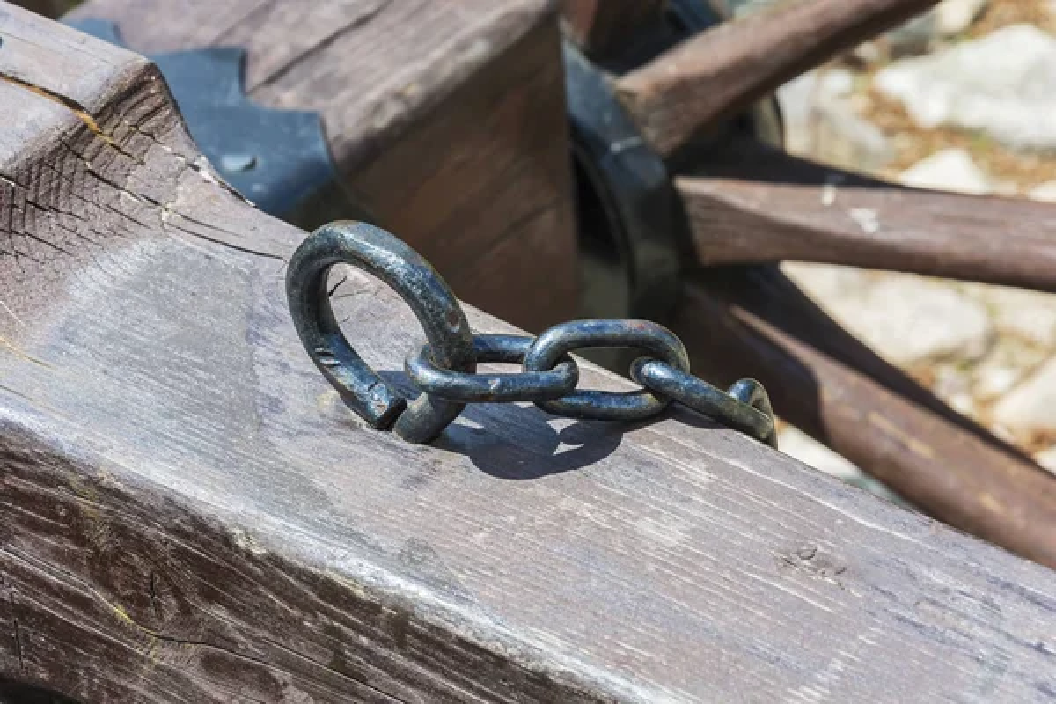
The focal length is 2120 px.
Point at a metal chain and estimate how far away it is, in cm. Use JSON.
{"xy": [470, 349], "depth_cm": 66.0}
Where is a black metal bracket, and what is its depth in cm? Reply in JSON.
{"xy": [245, 132], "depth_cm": 95.6}
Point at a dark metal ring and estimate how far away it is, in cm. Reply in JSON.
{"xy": [338, 349], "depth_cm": 68.6}
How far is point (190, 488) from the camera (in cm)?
66.8
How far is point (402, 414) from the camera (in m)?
0.679
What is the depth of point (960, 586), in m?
0.633
